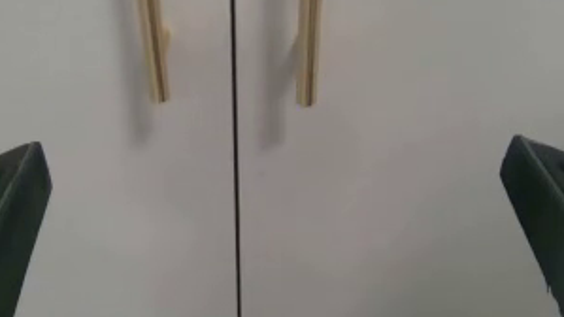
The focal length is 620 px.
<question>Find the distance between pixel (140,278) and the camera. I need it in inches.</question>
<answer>Its depth is about 17.8 inches.</answer>
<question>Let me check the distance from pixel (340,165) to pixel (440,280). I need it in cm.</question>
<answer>Straight line: 13.6 centimeters.</answer>
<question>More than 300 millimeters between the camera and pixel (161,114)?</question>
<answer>yes</answer>
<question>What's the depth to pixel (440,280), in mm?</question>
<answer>Estimated at 462 millimeters.</answer>
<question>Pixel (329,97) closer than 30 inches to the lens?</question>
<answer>yes</answer>
